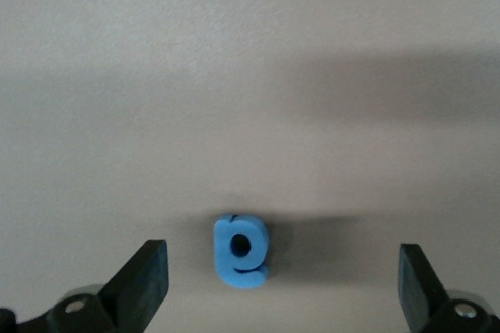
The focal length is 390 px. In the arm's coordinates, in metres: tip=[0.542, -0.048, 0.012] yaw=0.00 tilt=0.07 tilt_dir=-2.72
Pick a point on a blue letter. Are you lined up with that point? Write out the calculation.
Blue letter: pixel (240, 236)
Going straight down, the gripper lands at: (289, 241)
Gap right in the picture: about -0.022 m
Gap up in the picture: about 0.004 m
Picture right, in the arm's axes = (cos(yaw), sin(yaw)) = (cos(0.00), sin(0.00)) = (1.000, 0.000)
Picture up, in the arm's axes = (-sin(yaw), cos(yaw)) = (0.000, 1.000)
Move = gap right * picture right + gap up * picture up = -0.022 * (1.000, 0.000) + 0.004 * (0.000, 1.000) = (-0.022, 0.004) m
Goal = tip + move = (0.542, -0.048) + (-0.022, 0.004) = (0.520, -0.044) m
Length of the move = sqrt((-0.022)^2 + 0.004^2) = 0.022 m
Lined up (within 0.02 m)? 0.022 >= 0.02, so no
